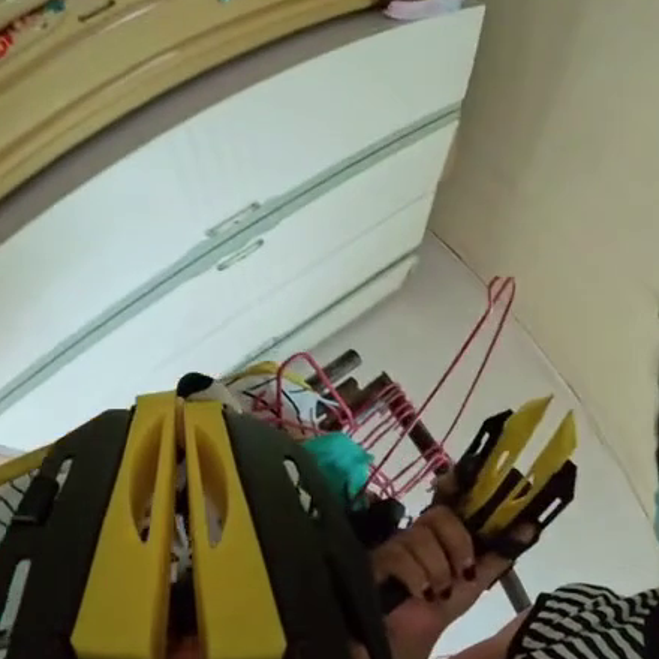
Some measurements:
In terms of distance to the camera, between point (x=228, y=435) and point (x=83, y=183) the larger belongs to point (x=83, y=183).
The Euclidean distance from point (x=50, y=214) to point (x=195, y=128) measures 53 centimetres.
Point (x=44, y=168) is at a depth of 106 centimetres.
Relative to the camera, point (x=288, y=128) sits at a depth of 152 centimetres.
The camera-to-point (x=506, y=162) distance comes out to 303 centimetres.
